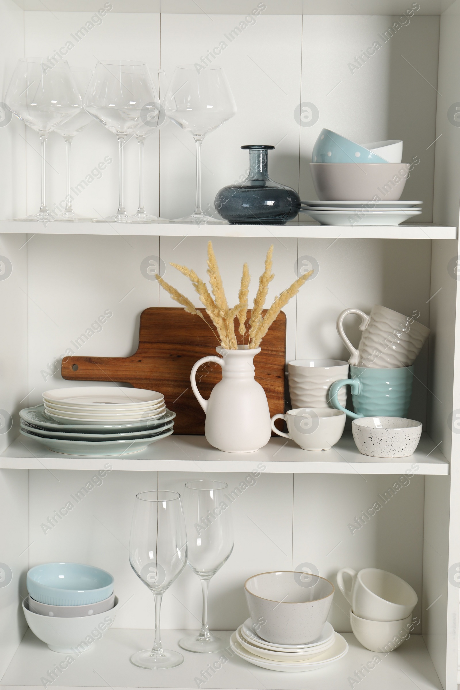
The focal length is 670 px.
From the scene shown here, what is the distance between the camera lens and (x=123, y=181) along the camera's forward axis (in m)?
1.30

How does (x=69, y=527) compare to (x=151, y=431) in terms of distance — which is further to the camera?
(x=69, y=527)

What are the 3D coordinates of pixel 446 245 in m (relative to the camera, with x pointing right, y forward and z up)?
(0.39, 1.20, 0.18)

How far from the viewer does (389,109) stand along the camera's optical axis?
1.28 m

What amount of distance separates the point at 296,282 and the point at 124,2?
1.98 feet

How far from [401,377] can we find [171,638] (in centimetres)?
69

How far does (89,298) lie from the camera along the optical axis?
1.34 metres

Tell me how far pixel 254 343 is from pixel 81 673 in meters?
0.66

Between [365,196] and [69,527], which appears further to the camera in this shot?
[69,527]

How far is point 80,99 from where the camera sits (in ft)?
3.83

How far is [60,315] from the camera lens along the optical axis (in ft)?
4.40

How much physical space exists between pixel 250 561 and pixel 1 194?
33.4 inches

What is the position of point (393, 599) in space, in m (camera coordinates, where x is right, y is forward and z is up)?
(0.32, 1.32, -0.50)

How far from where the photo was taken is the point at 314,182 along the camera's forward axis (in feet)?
3.83

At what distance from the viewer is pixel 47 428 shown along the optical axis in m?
1.15

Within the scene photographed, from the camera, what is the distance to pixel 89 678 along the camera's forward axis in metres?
1.17

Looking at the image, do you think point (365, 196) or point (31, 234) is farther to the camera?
point (31, 234)

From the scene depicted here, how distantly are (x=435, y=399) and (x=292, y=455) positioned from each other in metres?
0.30

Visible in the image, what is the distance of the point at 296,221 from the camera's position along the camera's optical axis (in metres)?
1.31

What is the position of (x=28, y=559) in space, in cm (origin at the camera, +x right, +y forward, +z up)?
(-41, 136, -43)

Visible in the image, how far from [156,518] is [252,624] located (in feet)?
0.98
